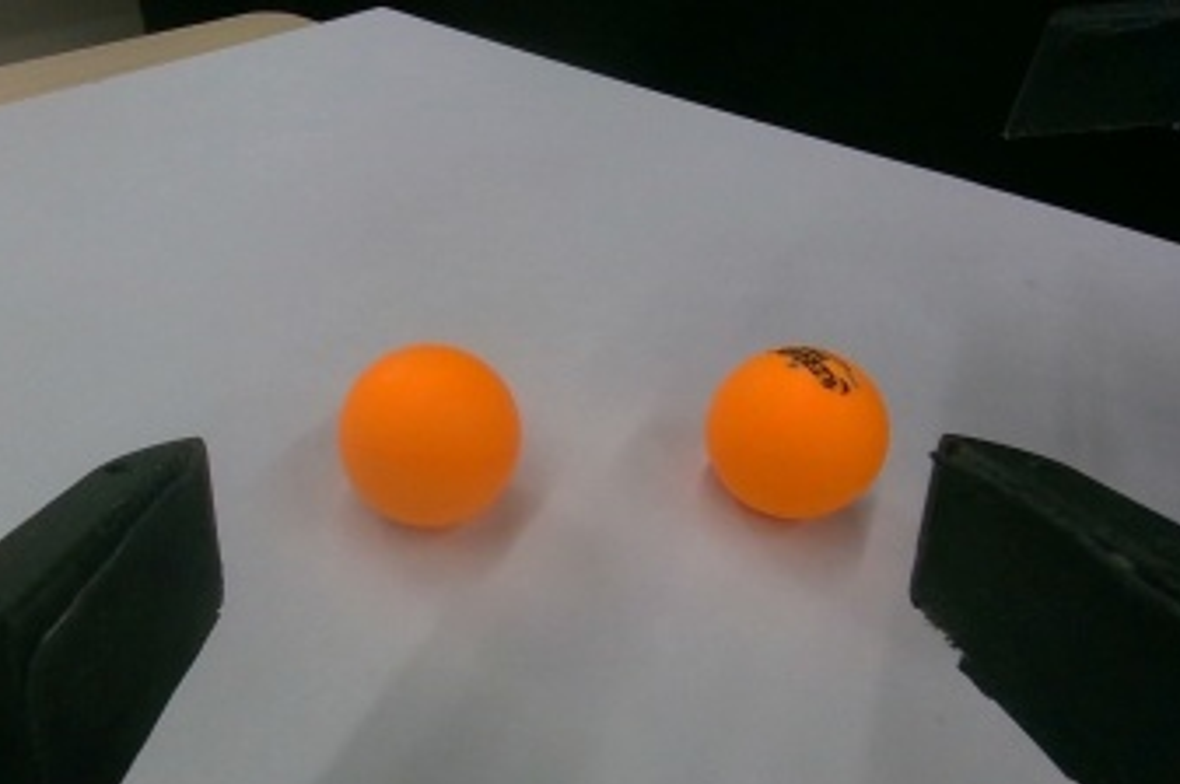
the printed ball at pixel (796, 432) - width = 4 cm.
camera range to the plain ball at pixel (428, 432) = 15 cm.
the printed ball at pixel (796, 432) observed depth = 16 cm.
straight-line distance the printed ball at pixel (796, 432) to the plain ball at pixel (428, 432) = 8 cm.
